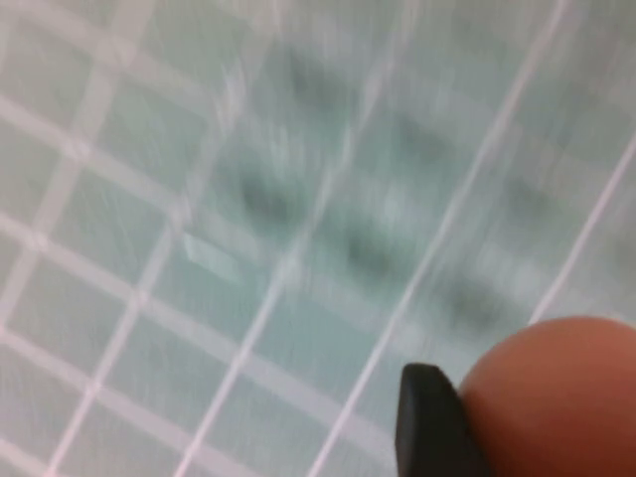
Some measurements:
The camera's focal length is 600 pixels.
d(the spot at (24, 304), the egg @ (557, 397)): 22.2 cm
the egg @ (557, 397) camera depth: 9.8 cm
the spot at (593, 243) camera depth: 23.8 cm
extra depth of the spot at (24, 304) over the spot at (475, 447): 16.4 cm
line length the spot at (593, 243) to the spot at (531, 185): 3.4 cm
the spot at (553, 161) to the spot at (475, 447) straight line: 17.5 cm
